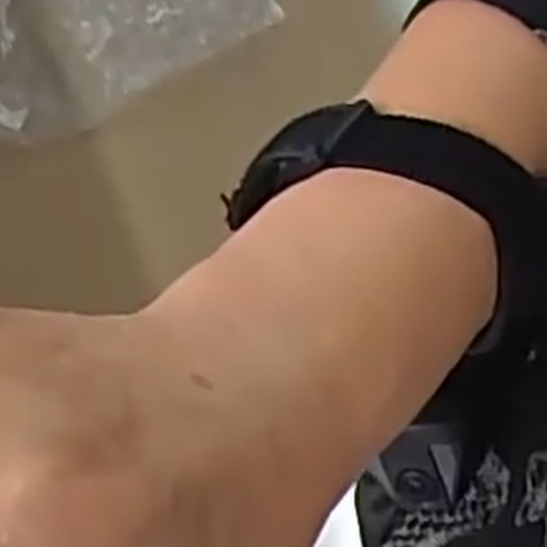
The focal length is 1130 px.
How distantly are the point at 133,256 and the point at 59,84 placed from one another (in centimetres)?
19.4

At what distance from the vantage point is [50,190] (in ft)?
3.784

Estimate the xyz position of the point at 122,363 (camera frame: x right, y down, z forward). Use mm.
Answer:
(-26, 15, 194)

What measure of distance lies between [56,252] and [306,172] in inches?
36.92

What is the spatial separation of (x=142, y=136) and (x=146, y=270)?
14.5 cm

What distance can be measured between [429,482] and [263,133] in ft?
2.981

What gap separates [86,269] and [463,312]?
3.177 ft

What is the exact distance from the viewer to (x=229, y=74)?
1162 millimetres

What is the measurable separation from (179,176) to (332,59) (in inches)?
7.85

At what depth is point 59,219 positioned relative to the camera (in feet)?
3.816

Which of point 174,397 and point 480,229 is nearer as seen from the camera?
point 174,397

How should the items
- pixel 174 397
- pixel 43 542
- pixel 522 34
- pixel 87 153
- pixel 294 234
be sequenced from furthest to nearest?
pixel 87 153 > pixel 522 34 > pixel 294 234 > pixel 174 397 > pixel 43 542

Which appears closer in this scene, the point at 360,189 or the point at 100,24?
the point at 360,189

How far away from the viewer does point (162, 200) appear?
118.1 cm

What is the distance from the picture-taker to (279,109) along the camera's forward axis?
1172mm

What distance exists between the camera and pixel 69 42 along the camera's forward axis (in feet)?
3.904

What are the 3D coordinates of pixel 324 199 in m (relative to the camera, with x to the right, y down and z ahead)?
(0.011, -0.016, 0.251)

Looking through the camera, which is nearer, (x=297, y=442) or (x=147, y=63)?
(x=297, y=442)

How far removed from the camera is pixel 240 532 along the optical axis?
189mm

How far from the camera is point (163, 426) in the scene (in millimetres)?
181

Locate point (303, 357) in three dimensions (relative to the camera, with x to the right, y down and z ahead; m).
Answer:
(0.006, 0.016, 0.219)

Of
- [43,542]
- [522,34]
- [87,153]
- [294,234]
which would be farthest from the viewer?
[87,153]

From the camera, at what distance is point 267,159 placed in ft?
0.905
